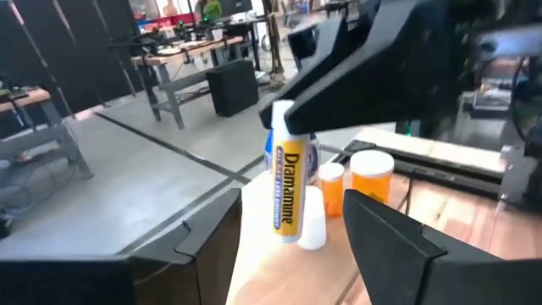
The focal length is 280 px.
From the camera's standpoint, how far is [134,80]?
15.466 feet

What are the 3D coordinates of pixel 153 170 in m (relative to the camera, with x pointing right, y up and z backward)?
(-1.131, -0.150, -2.599)

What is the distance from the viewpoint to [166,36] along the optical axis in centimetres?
343.5

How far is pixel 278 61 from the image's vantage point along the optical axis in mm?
4908

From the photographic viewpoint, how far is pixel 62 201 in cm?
235.6

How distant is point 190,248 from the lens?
61 millimetres

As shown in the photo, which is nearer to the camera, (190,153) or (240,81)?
(190,153)

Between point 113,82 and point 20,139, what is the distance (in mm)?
2486

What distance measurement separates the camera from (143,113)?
4.17 m

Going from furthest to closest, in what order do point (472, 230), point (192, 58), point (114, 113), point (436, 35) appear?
point (114, 113)
point (192, 58)
point (472, 230)
point (436, 35)

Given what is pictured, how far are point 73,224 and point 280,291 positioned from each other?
7.818 ft

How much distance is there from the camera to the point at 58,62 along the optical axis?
3.93 m

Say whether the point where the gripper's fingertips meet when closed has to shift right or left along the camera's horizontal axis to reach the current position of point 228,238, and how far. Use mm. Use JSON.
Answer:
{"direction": "left", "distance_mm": 23}

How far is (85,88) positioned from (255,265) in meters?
5.06

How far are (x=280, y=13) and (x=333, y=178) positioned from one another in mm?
4985

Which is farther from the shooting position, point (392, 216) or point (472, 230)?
point (472, 230)

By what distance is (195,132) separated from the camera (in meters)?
3.27

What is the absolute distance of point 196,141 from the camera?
307.4cm

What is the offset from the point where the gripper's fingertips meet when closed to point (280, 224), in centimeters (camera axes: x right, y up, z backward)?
(-0.6, -2.1, -4.7)

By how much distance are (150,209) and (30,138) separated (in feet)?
4.38

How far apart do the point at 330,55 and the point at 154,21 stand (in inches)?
186.62

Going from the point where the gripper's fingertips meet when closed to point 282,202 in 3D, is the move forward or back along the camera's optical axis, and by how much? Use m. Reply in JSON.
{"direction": "forward", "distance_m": 0.045}

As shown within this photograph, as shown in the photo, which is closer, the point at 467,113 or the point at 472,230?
the point at 472,230

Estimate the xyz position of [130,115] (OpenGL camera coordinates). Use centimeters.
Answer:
(-219.7, 60.8, -422.5)

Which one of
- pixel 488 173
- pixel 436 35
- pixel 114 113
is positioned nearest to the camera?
pixel 436 35

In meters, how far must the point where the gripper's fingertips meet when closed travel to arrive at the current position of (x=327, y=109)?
0.05

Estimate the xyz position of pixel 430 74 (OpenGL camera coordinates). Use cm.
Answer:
(7.0, 3.5, -12.0)
